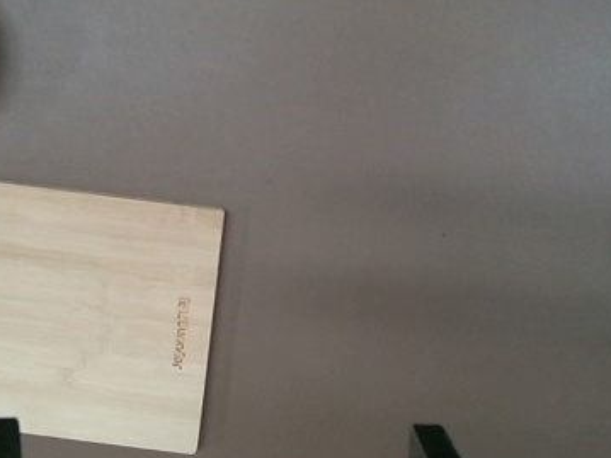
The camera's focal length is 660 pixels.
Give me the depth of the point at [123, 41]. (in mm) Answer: Approx. 562 mm
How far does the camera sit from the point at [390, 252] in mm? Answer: Approx. 614 mm
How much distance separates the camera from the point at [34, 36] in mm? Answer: Approx. 556 mm
